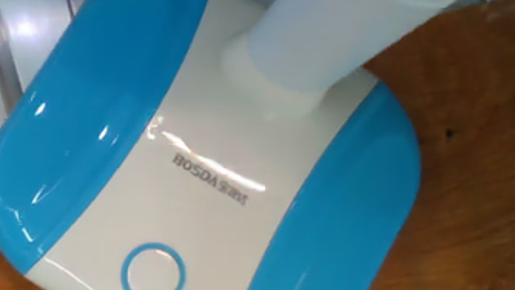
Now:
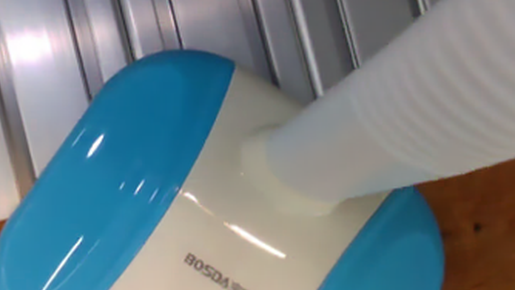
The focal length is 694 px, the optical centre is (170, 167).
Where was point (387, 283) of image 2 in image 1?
[366, 181]
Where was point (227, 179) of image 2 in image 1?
[210, 83]
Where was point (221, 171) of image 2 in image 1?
[204, 76]
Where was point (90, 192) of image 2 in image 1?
[77, 99]
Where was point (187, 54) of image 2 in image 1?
out of view
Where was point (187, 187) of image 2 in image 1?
[171, 94]
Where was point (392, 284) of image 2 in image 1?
[371, 182]
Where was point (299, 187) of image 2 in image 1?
[281, 79]
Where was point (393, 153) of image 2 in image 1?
out of view
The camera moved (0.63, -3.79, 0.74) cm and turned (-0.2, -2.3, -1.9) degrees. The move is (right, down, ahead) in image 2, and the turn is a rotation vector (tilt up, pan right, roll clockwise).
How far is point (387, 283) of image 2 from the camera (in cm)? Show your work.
Same point in image 1: (366, 181)
Lens distortion: small
With the camera's turn undone = (366, 181) rotated by (0.2, 2.3, 1.9) degrees = (396, 186)
Disparity in y = 186 - 283 = -97 px
Pixels from centre = 186 - 167 = 19 px
Depth = (focal length · move down - pixels from centre · move ahead) / disparity = (694 · (-3.79) - 19 · 0.74) / (-97) = (-2630.26 - 14.06) / (-97) = -2644.32 / (-97) = 27.3 cm
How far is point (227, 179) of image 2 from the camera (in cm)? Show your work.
Same point in image 1: (210, 83)
Lens distortion: small
With the camera's turn undone = (210, 83) rotated by (0.2, 2.3, 1.9) degrees = (241, 82)
Disparity in y = 82 - 179 = -97 px
Pixels from centre = 82 - 167 = -85 px
Depth = (focal length · move down - pixels from centre · move ahead) / disparity = (694 · (-3.79) - (-85) · 0.74) / (-97) = (-2630.26 - (-62.9)) / (-97) = -2567.36 / (-97) = 26.5 cm
